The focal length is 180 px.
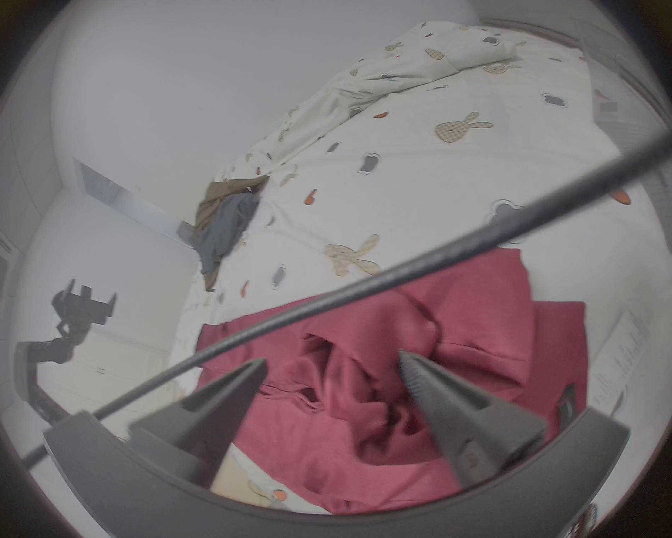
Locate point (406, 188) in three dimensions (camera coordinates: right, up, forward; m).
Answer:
(0.092, 0.104, 0.219)

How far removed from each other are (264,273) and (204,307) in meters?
0.420

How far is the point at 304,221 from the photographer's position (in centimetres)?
34.5

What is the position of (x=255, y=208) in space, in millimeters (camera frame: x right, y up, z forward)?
(-286, 215, 603)

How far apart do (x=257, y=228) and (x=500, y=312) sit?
1.807 ft

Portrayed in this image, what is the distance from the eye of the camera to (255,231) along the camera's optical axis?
19.77 inches

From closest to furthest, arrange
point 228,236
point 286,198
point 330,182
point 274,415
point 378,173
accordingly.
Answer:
point 274,415
point 378,173
point 330,182
point 286,198
point 228,236

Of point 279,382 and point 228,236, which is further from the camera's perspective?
point 228,236

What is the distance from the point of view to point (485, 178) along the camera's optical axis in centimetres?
15.3

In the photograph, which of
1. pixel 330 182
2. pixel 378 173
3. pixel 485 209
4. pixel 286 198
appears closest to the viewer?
pixel 485 209

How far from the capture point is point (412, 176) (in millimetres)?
220

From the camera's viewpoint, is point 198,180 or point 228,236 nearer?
point 228,236

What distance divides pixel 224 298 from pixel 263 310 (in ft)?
0.836

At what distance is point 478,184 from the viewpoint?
15.7cm

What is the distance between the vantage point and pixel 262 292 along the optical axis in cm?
34.3

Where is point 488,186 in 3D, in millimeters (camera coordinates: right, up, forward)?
(161, 87, 149)

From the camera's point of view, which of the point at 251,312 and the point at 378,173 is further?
the point at 251,312

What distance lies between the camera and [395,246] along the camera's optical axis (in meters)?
0.199

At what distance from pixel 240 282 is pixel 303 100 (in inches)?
39.60

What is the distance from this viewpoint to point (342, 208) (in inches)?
11.21

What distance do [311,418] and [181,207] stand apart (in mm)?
2299

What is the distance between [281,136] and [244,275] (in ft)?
1.829

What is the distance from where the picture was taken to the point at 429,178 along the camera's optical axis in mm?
201
